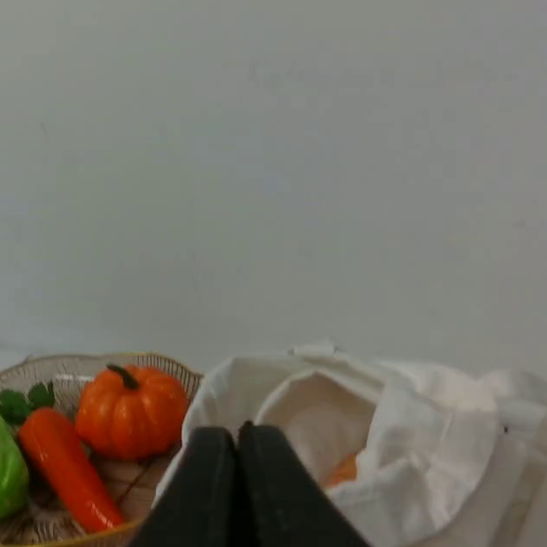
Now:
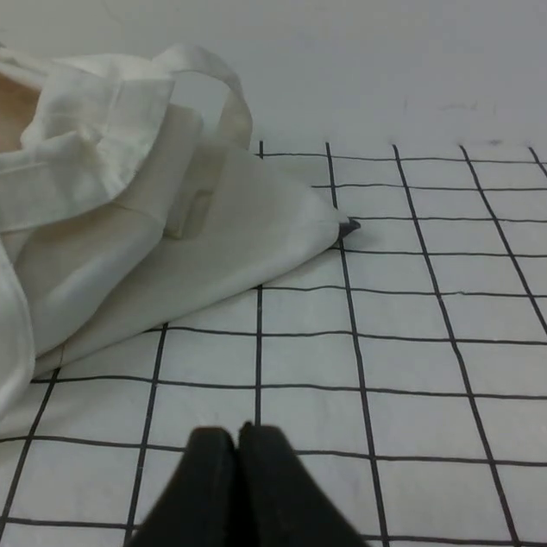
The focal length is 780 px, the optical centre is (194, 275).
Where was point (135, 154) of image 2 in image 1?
[461, 488]
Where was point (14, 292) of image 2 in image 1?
out of view
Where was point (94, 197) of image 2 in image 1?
[421, 527]
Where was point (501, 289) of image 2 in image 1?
out of view
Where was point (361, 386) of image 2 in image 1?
out of view
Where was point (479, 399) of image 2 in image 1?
out of view
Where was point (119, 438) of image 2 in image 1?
out of view
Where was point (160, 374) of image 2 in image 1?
out of view
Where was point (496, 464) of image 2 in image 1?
out of view
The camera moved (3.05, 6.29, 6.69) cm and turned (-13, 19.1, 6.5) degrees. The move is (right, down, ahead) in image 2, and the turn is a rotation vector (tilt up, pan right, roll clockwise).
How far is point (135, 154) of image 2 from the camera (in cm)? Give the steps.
In image 1: (461, 488)
Lens distortion: small
With the camera's turn undone = (461, 488) rotated by (13, -19.1, -6.5) degrees = (198, 284)
Disparity in y = 284 - 154 = 130 px
Pixels from centre = 284 - 275 = 9 px
Depth = (focal length * move down - pixels from centre * move ahead) / disparity = (780 * 6.29 - 9 * 6.69) / 130 = (4906.2 - 60.21) / 130 = 4845.99 / 130 = 37.3 cm
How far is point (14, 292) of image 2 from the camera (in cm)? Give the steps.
In image 1: out of view, so can't triangulate
Depth ≈ 32.8 cm
